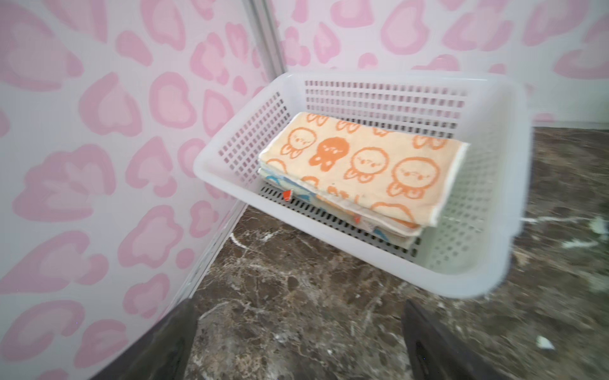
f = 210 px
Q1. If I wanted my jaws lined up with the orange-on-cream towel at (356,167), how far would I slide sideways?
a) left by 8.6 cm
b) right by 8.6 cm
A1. b)

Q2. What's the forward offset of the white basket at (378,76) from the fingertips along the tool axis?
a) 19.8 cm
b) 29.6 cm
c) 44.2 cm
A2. b)

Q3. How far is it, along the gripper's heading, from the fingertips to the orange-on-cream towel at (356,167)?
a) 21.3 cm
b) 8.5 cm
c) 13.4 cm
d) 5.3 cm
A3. a)

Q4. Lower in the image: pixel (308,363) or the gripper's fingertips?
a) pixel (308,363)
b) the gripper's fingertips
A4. a)

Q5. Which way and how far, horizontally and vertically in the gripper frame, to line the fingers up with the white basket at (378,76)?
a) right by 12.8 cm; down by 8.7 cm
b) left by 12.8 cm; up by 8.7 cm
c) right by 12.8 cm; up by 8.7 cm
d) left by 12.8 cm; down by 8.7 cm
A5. c)

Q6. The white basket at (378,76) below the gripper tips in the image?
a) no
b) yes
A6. a)

